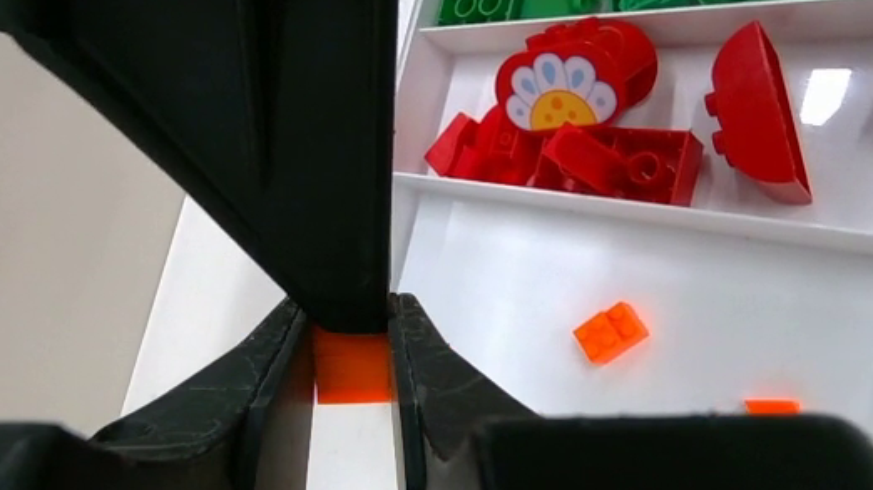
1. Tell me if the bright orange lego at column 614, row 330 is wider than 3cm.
nope
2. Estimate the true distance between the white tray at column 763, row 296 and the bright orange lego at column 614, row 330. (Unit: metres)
~0.056m
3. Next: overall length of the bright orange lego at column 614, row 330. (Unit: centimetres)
~2.5cm
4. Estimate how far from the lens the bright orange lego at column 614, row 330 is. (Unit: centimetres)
~27.0cm
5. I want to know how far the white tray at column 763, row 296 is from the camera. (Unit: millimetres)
~245mm
